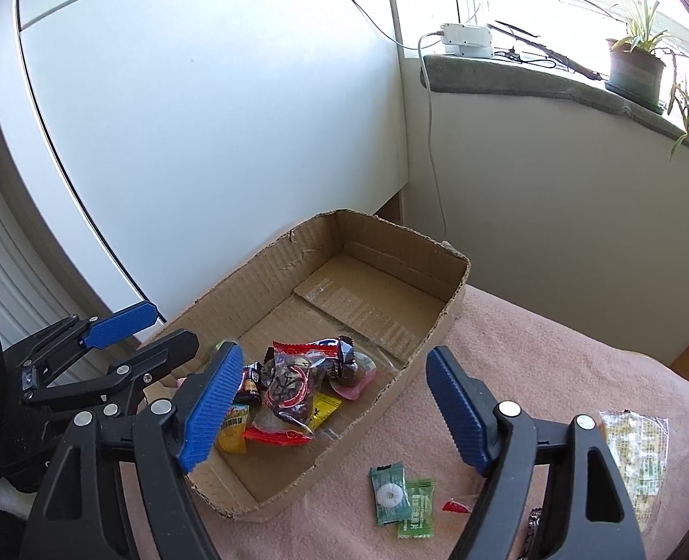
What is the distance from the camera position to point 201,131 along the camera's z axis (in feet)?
0.859

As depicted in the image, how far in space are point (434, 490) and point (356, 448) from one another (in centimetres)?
6.6

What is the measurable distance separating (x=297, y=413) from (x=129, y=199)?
252 mm

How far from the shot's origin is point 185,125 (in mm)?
244

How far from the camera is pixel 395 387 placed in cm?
17.5

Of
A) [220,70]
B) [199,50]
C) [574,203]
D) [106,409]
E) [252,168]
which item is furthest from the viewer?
[574,203]

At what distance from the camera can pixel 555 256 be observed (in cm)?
52.5

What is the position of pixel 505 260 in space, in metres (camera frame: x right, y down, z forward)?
(0.379, -0.044, 0.621)

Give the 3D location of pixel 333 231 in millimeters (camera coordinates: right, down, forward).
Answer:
(-12, -52, 318)

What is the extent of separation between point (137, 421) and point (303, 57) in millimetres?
430

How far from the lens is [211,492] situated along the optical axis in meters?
0.132

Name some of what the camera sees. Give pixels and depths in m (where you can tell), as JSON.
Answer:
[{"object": "open cardboard box", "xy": [445, 314], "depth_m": 0.189}, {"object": "red-edged clear packet", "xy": [290, 394]}]

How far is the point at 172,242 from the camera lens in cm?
28.7

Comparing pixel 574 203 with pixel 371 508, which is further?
pixel 574 203

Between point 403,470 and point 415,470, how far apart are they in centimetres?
1.3

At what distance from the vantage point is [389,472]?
6.69 inches

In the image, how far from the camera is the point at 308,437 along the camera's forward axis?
17.0 cm

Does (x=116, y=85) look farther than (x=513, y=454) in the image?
Yes
